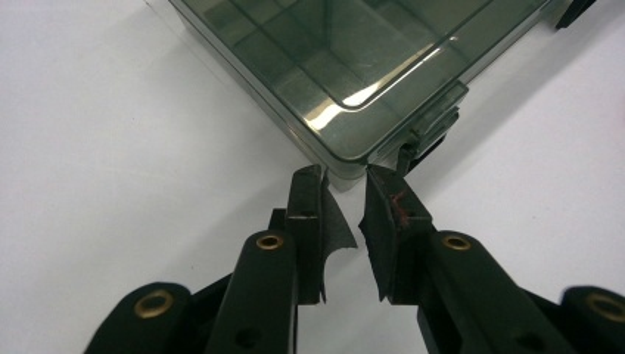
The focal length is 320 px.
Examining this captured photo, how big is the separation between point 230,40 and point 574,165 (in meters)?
0.16

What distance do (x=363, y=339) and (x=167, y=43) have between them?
17.3cm

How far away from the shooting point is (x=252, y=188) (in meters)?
0.15

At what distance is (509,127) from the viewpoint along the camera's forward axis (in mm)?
151

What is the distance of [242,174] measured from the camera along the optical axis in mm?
147

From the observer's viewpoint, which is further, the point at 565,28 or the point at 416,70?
the point at 565,28

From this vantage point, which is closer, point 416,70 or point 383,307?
point 416,70

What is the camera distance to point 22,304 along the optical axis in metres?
0.13

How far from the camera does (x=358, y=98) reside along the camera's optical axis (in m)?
0.11

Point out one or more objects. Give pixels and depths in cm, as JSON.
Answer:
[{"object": "box", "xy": [354, 67], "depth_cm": 11.1}]

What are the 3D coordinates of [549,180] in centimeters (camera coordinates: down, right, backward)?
(0.1, 10.7, -14.4)

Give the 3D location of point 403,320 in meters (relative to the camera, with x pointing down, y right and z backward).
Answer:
(0.057, 0.036, -0.128)

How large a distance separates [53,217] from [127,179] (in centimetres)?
3.6

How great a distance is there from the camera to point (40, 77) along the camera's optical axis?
16.5 centimetres

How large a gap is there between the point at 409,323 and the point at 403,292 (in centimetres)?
6.1

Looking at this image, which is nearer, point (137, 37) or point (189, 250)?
point (189, 250)

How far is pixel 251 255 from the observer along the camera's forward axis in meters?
0.07

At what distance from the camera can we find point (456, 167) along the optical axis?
146 mm
